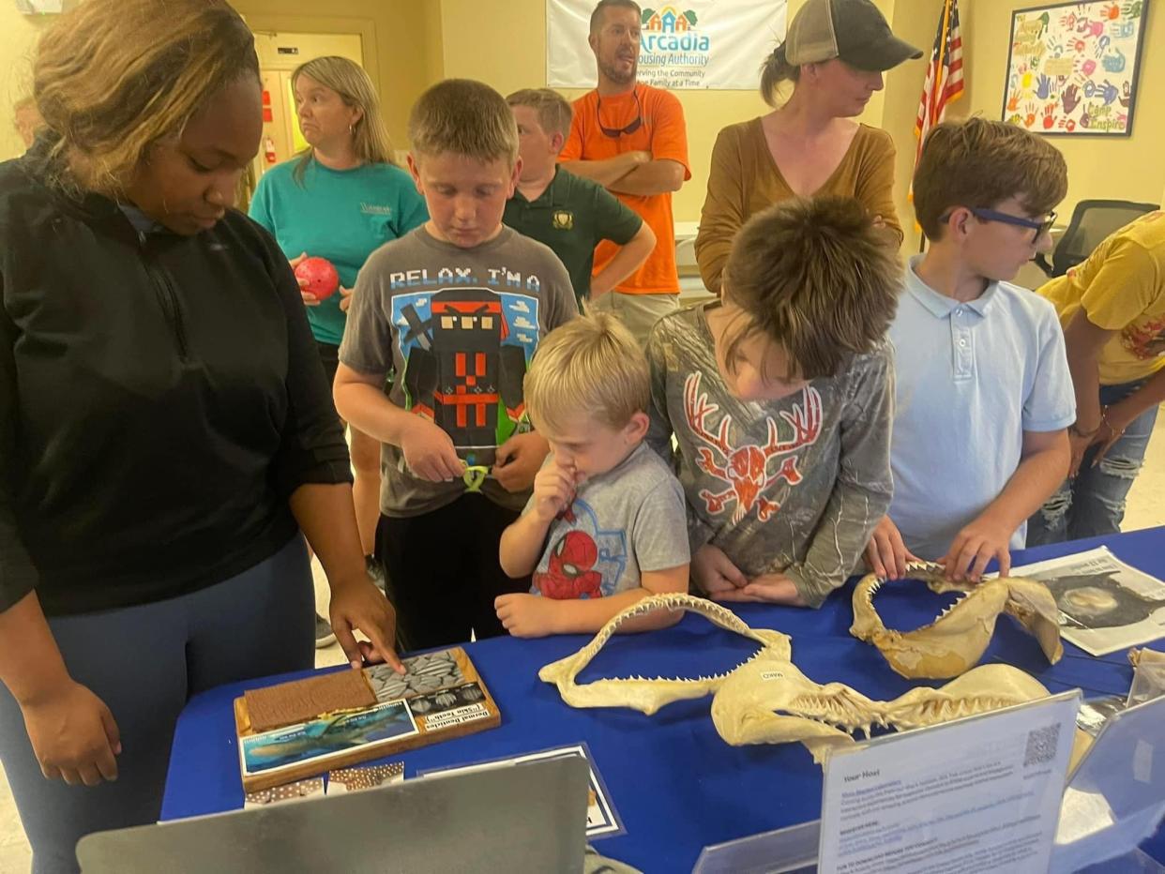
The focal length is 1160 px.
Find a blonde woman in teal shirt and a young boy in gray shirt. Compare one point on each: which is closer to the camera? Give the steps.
Blonde woman in teal shirt: at (340, 225), depth ~ 275.8 cm
Young boy in gray shirt: at (451, 369), depth ~ 183.5 cm
Compare the depths: 183.5 < 275.8
Answer: young boy in gray shirt
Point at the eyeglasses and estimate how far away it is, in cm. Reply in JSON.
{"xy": [1012, 220], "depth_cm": 175.8}
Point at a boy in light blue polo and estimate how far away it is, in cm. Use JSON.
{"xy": [974, 355], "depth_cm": 177.8}
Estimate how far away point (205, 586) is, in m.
1.482
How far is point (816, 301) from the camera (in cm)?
142.8
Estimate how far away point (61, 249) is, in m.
1.339
